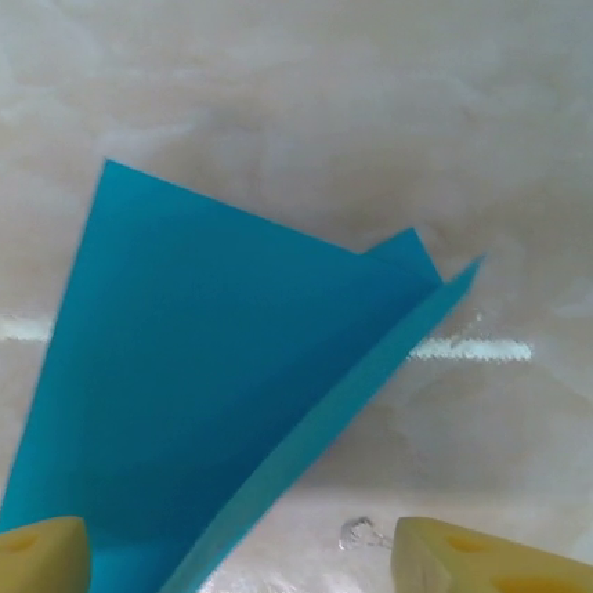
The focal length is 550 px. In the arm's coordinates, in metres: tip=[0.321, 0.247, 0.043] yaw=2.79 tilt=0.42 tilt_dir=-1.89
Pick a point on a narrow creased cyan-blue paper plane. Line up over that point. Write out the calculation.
Narrow creased cyan-blue paper plane: pixel (221, 339)
Going straight down, the gripper lands at: (243, 492)
Offset right in the image ≈ -0.004 m
Offset up in the image ≈ 0.035 m
Image right, in the arm's axes = (cos(yaw), sin(yaw)) = (cos(2.79), sin(2.79)) = (-0.939, 0.344)
Image up, in the arm's axes = (-sin(yaw), cos(yaw)) = (-0.344, -0.939)
Move = offset right × image right + offset up × image up = -0.004 × (-0.939, 0.344) + 0.035 × (-0.344, -0.939) = (-0.008, -0.034) m
Target = tip + move = (0.321, 0.247) + (-0.008, -0.034) = (0.313, 0.213) m
Length of the move = √((-0.008)² + (-0.034)²) = 0.035 m
Lined up before moving (within 0.02 m)? 0.035 ≥ 0.02, so no
